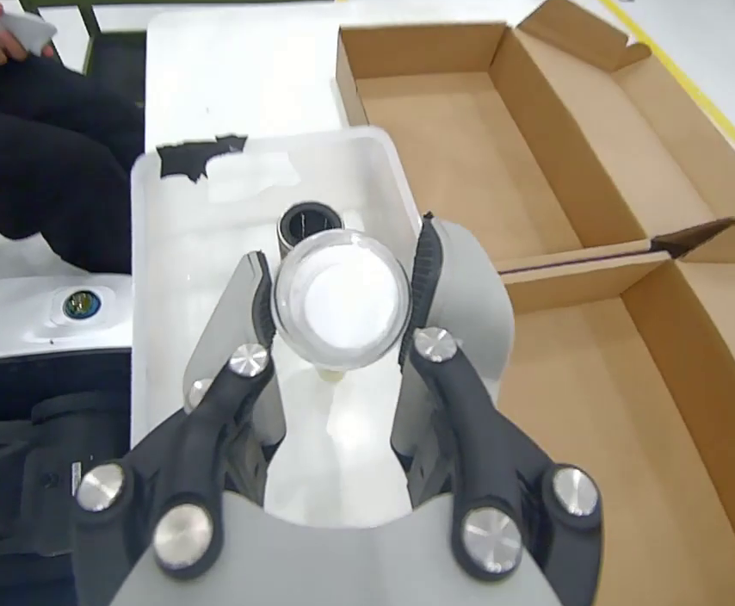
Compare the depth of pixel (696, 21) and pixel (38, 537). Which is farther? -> That would be pixel (696, 21).
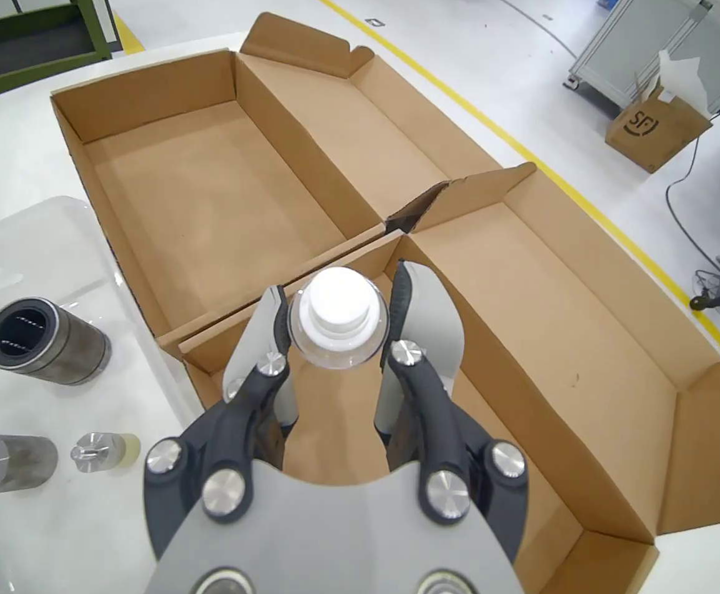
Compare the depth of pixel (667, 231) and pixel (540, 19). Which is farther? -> That would be pixel (540, 19).
